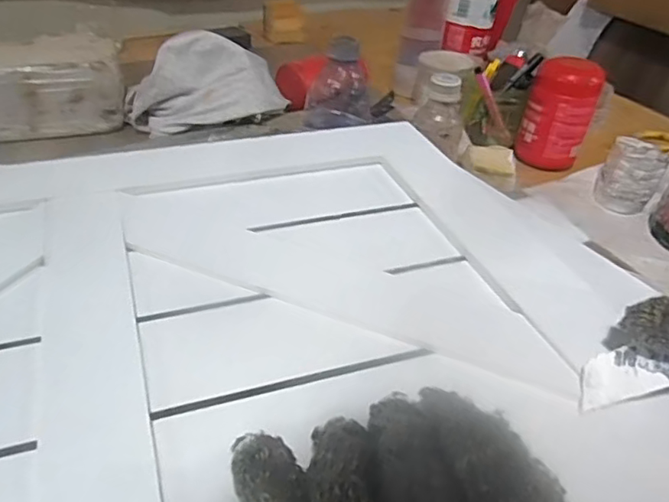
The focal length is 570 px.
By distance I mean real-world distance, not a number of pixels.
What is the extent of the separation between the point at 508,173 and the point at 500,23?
38.7 cm

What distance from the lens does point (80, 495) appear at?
16.6 cm

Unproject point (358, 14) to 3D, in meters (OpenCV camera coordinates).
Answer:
(0.054, -0.551, 1.325)

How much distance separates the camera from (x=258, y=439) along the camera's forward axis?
162 millimetres

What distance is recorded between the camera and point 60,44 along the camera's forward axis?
0.739 meters

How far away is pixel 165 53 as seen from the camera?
734 mm

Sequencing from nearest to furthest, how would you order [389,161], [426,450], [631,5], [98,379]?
[426,450] → [98,379] → [389,161] → [631,5]

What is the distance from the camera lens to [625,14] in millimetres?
1399

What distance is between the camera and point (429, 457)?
0.489ft

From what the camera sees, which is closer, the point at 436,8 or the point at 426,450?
the point at 426,450

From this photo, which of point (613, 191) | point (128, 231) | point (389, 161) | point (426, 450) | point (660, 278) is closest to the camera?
point (426, 450)

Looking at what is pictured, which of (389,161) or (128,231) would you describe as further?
(389,161)

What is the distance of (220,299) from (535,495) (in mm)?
149

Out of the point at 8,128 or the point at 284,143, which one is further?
the point at 8,128

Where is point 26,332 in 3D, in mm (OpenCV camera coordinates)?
(-122, 32, 219)

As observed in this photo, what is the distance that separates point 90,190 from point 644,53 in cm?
156.2

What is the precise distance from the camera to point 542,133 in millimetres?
763

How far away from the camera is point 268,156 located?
34.3 cm

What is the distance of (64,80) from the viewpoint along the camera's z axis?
0.707 metres

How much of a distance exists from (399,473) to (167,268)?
15.4cm

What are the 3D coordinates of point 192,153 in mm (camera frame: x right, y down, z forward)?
(-85, -58, 333)

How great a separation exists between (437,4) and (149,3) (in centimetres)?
59.5
